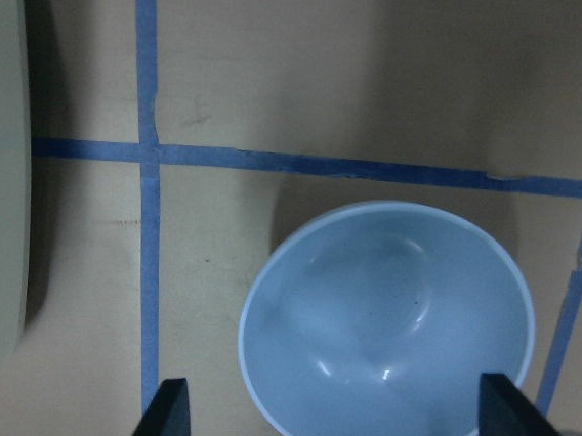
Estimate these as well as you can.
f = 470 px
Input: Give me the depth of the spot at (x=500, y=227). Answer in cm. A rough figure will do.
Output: About 25 centimetres.
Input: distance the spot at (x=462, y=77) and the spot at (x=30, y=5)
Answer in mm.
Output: It comes to 207 millimetres.
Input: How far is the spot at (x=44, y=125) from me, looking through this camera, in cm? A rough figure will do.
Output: 24 centimetres.
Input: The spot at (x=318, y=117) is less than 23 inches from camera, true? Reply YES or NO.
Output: YES
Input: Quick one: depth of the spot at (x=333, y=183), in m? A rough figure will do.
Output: 0.25 metres from the camera.
